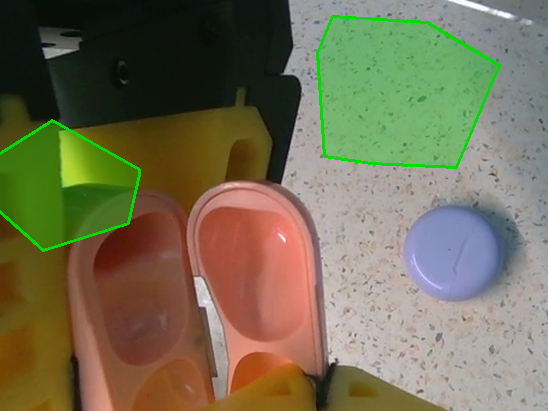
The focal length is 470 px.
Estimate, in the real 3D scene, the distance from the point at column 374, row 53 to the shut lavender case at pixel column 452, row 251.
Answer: Approximately 139 mm.
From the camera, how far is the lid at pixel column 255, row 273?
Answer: Approximately 83 mm.
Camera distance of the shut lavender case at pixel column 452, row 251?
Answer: Approximately 225 mm.
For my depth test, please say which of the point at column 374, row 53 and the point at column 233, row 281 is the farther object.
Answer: The point at column 374, row 53.
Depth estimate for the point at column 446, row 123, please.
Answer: Approximately 263 mm.
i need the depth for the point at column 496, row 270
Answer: Approximately 218 mm.
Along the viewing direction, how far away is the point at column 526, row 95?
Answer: Approximately 247 mm.
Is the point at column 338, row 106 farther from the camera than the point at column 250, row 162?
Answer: Yes.
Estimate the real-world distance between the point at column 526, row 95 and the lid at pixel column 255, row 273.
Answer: Approximately 229 mm.
